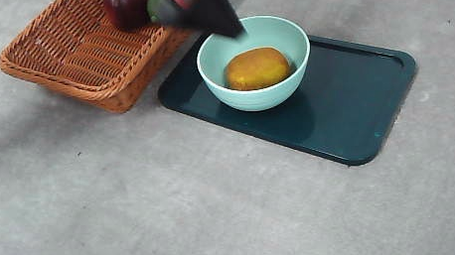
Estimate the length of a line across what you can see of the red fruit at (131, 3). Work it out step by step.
Physical size ≈ 5.4 cm
Endpoints: (105, 7), (146, 2)
Apparent size = sqrt((146 - 105)^2 + (7 - 2)^2) = 41 px
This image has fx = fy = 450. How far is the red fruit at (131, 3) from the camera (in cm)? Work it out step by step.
Distance = focal length * physical size / apparent size = 450 * 5.4 / 41 = 59.3 cm
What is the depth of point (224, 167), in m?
0.468
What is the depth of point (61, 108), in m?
0.566
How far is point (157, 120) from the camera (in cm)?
52.5
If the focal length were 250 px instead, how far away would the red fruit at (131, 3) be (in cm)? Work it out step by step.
Distance = focal length * physical size / apparent size = 250 * 5.4 / 41 = 32.9 cm
